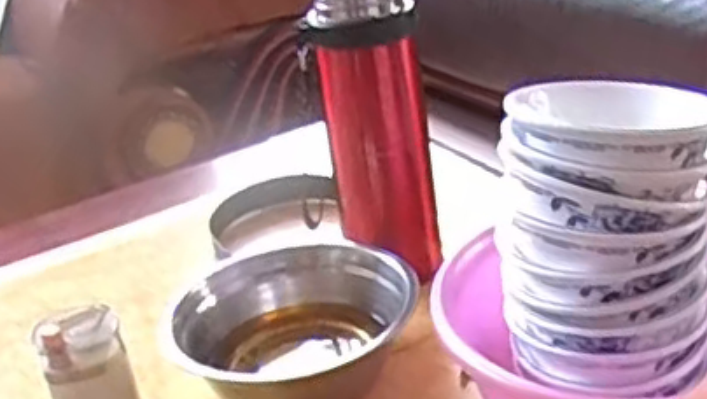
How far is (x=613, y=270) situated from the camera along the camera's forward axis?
49.5 centimetres

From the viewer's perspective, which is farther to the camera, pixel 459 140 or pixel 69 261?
pixel 459 140

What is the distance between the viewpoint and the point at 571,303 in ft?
1.686

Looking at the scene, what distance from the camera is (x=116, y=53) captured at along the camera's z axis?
5.968ft

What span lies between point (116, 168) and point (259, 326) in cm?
126.1

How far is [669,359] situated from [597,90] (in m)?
0.156

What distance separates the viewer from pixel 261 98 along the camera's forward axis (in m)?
1.987

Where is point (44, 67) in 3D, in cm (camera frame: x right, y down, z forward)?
(-55.8, -23.9, 182.7)

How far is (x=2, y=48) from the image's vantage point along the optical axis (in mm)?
2036

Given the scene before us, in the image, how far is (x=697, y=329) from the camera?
1.772 ft

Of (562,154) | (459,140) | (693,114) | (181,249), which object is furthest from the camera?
(459,140)

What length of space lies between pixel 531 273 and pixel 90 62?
142.9 centimetres

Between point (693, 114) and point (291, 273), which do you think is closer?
point (693, 114)

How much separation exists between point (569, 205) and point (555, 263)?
0.034 meters

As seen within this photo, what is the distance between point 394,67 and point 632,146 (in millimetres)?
268

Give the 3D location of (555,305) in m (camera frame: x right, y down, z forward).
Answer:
(0.106, 0.056, 0.520)

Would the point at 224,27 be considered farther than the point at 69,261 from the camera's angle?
Yes

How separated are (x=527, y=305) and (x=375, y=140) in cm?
23.0

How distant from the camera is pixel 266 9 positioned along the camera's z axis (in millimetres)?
1885

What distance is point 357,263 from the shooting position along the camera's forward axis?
72.1 centimetres

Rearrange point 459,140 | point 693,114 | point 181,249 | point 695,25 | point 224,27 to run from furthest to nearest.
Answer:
point 459,140
point 224,27
point 695,25
point 181,249
point 693,114

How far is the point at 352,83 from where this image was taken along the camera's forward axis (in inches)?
27.53

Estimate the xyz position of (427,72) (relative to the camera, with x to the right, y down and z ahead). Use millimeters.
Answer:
(197, -336, 2638)
